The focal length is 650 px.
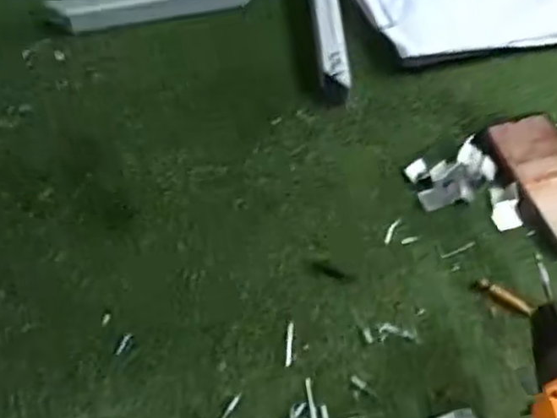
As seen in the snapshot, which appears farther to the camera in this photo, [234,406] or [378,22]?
[378,22]

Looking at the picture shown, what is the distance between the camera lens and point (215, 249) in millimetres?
598

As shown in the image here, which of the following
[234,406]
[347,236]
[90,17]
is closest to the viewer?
[234,406]

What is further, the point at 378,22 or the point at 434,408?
the point at 378,22

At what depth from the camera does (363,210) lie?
62.0 centimetres

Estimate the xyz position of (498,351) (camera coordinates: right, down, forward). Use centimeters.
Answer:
(18.8, 12.2, 54.3)

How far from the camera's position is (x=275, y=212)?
624 millimetres

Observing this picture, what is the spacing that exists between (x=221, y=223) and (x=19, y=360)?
0.21 meters

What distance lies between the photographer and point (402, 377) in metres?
0.53

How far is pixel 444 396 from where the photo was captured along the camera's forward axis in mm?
519

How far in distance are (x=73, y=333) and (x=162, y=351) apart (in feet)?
0.25

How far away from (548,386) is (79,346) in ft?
1.20

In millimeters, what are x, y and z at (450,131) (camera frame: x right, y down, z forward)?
(178, -80, 671)

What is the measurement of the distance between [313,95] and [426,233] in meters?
0.20

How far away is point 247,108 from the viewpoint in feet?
2.28

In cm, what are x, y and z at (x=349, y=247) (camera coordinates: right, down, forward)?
(6.6, 3.5, 59.9)

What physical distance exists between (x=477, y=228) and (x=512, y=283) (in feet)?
0.21

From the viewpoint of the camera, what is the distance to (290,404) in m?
0.51

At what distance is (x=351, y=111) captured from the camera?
69.5cm

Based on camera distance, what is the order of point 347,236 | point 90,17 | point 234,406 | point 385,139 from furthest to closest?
point 90,17, point 385,139, point 347,236, point 234,406

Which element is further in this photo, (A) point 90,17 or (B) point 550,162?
(A) point 90,17

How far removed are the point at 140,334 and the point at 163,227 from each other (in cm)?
10.8

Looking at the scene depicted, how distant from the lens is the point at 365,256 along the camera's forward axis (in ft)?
1.95
